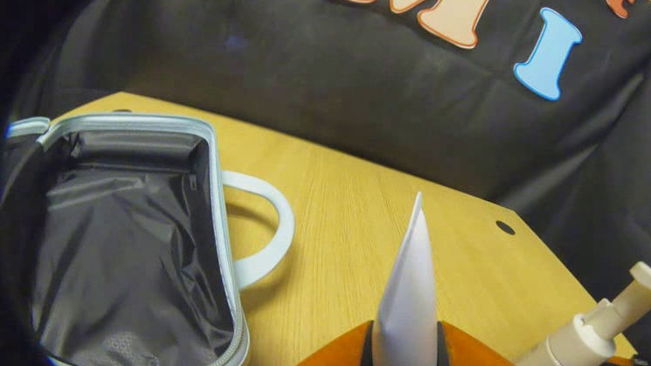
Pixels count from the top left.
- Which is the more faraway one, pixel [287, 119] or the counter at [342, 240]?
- Pixel [287, 119]
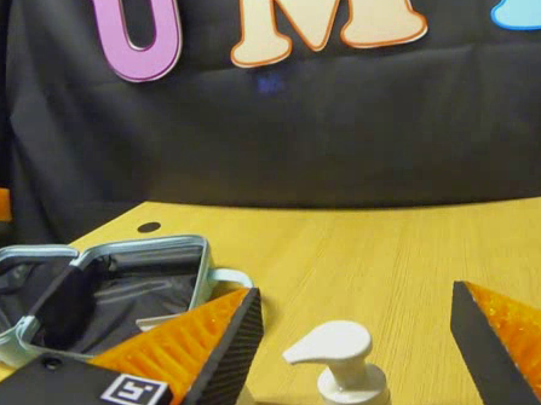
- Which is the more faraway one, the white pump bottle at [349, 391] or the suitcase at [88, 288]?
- The suitcase
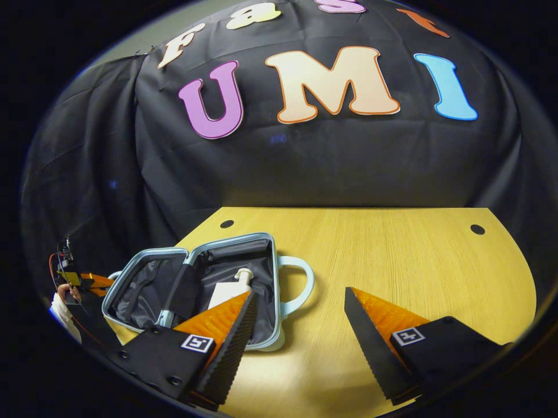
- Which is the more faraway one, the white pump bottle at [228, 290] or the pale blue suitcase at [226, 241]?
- The pale blue suitcase
